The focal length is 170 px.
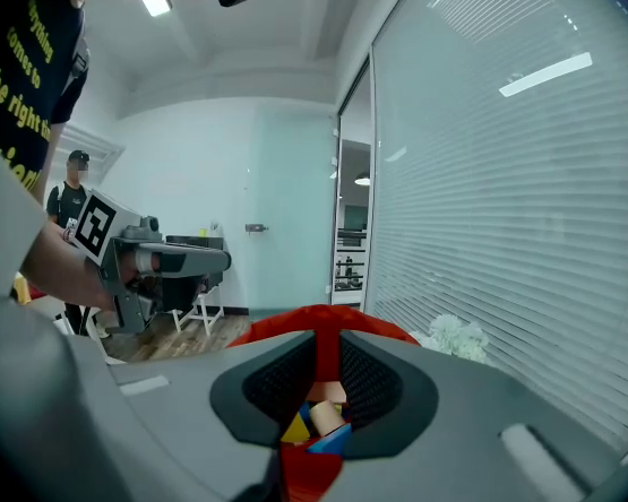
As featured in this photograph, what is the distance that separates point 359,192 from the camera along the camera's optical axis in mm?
2214

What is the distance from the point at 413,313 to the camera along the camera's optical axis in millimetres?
535

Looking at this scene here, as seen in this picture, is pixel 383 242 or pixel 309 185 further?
pixel 309 185

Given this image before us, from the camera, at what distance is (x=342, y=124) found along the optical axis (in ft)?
5.220

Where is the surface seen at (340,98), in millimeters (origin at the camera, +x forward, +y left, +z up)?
(1420, -240, 1603)

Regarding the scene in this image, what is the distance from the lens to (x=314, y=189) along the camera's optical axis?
1.703 meters

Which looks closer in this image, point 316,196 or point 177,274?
point 177,274

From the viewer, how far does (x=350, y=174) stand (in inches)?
83.83

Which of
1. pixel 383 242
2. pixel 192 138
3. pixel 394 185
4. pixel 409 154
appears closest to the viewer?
pixel 409 154

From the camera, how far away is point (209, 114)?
1.433m

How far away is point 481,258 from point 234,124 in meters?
2.187

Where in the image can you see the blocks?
(316,418)

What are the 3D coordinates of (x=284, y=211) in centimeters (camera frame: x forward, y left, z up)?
(171.4, 30.2, 39.6)

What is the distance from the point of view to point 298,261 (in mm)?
1831

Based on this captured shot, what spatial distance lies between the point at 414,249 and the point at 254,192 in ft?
5.171

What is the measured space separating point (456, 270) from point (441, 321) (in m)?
0.208

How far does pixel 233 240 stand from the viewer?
171.4 centimetres

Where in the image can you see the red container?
(309, 326)

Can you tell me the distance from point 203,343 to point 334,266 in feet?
4.943
